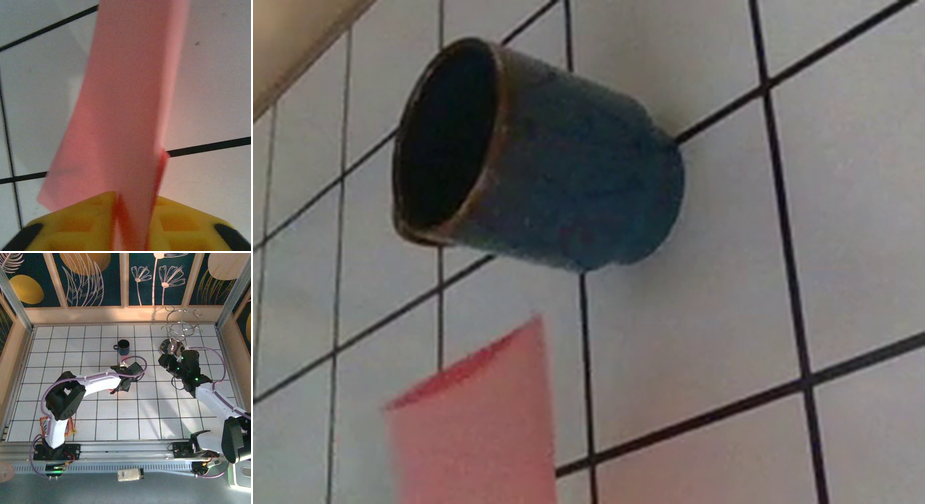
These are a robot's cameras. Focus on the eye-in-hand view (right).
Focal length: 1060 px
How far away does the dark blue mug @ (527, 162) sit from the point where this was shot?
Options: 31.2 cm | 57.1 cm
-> 31.2 cm
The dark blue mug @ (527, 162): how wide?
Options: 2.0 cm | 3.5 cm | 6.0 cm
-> 6.0 cm
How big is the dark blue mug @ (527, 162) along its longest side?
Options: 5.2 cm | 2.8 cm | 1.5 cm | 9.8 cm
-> 9.8 cm
